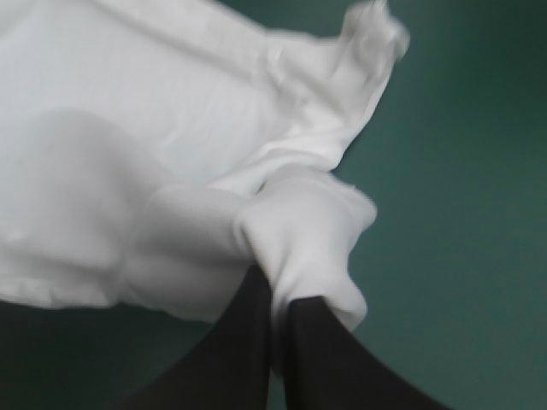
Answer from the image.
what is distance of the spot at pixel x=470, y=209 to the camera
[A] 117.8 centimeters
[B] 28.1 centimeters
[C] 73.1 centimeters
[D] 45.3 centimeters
D
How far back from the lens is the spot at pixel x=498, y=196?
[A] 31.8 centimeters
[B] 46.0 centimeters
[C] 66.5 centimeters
B
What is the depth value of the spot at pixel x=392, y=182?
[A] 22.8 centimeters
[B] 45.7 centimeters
B
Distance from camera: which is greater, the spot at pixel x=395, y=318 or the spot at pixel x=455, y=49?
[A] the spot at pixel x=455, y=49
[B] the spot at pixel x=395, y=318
A
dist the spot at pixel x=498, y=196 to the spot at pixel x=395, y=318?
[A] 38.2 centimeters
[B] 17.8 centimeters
B
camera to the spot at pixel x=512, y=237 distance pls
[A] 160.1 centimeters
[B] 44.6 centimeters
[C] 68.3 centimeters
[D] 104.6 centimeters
B
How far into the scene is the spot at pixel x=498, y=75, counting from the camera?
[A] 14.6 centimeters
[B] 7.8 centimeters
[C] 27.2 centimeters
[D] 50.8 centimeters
D
